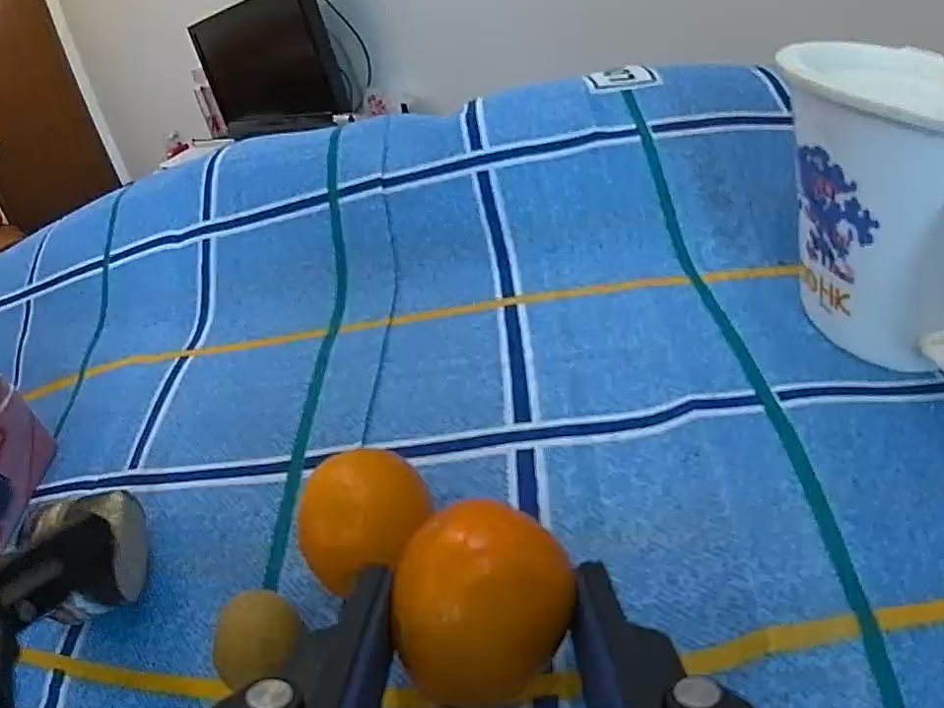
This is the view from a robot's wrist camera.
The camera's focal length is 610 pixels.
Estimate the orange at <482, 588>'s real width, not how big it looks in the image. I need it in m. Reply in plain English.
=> Looks like 0.032 m.
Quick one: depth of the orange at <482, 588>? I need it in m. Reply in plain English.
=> Depth: 0.100 m.
